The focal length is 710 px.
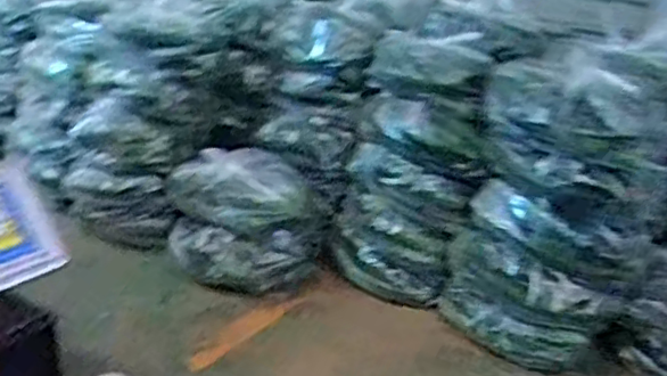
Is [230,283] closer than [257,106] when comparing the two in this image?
Yes

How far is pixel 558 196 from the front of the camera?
1499 millimetres

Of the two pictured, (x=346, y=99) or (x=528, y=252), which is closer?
(x=528, y=252)

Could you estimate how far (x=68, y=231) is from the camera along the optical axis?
6.503ft

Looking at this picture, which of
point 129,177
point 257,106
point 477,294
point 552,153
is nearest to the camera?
point 552,153

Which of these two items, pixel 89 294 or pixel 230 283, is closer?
pixel 89 294

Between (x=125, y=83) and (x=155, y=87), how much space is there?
87 millimetres

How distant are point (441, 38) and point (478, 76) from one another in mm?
252

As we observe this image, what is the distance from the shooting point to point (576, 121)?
145.9cm

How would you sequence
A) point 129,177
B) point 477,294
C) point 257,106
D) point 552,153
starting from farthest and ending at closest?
point 257,106 → point 129,177 → point 477,294 → point 552,153

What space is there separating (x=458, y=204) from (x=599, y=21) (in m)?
0.83

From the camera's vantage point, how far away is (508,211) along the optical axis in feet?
5.21

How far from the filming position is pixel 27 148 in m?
2.13

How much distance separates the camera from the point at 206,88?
76.98 inches

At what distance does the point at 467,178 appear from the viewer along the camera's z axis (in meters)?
1.66

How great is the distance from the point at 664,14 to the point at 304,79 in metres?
1.07

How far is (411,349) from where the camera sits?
1668mm

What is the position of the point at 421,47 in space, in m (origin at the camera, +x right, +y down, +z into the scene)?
(0.219, -0.349, 1.770)

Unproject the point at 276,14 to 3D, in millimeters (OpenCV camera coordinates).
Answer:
(-172, -520, 2135)

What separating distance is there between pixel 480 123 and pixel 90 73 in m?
1.09

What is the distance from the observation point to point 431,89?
5.599 feet

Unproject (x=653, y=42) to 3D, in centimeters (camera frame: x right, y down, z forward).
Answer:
(91.9, -41.6, 204.2)

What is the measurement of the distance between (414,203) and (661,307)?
592 millimetres
